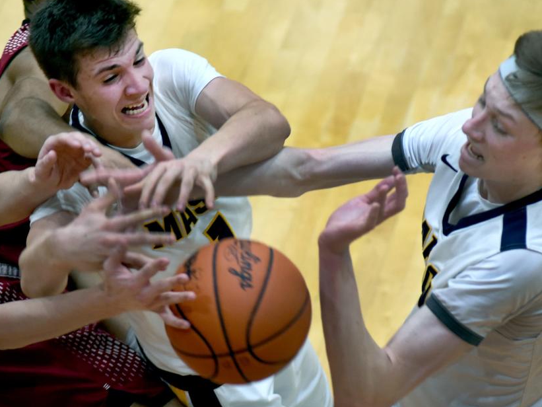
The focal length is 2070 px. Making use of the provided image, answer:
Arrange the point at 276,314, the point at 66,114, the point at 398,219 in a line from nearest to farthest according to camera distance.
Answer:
1. the point at 276,314
2. the point at 66,114
3. the point at 398,219

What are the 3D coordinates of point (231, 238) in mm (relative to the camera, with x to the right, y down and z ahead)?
(-114, 101, 5948)

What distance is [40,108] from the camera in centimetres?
758

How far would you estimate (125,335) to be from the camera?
26.1 feet

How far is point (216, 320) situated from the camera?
561 cm

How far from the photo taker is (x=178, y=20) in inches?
496

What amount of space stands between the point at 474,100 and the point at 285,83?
112cm

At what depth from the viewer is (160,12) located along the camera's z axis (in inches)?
500

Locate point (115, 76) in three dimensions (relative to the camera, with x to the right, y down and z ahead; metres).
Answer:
(-0.50, -0.41, 6.72)

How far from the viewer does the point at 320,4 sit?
41.2 ft

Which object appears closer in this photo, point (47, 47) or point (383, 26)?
point (47, 47)

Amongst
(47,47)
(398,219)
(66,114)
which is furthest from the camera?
(398,219)

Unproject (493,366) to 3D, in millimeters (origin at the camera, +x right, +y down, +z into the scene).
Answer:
(676, 495, 6318)

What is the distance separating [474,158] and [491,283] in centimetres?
41

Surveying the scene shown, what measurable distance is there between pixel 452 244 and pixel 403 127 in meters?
5.13

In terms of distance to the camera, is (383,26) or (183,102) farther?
(383,26)

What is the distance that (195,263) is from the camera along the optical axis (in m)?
5.77

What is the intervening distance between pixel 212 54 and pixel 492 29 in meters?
1.64

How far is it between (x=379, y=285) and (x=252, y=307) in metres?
4.80

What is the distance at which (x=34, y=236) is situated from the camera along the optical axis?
6415 mm

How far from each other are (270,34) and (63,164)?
617 cm

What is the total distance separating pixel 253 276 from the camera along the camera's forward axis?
18.7 feet
